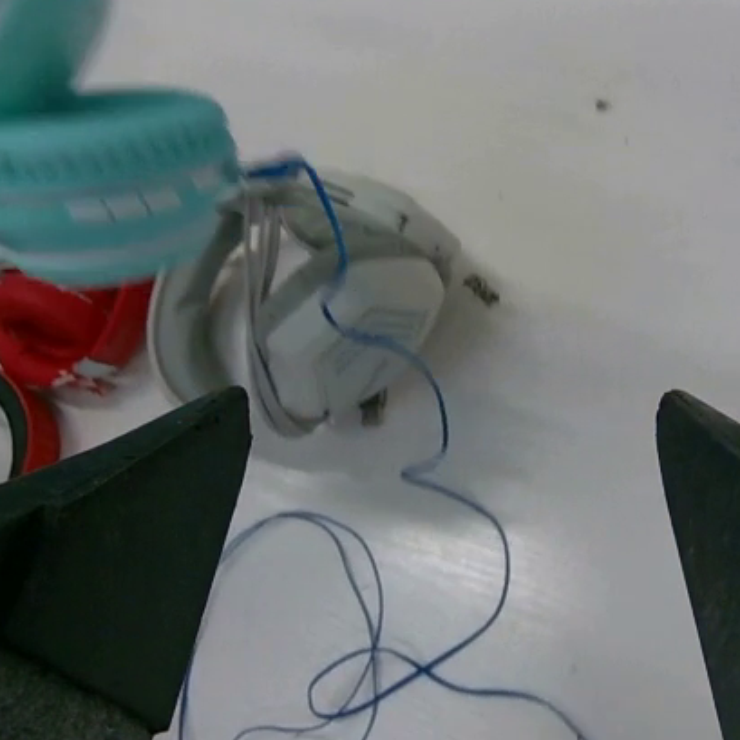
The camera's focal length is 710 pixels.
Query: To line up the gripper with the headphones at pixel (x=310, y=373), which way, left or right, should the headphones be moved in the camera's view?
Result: right
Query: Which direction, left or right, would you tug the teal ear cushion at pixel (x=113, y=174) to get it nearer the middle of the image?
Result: right
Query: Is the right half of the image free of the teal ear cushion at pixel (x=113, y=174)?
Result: yes
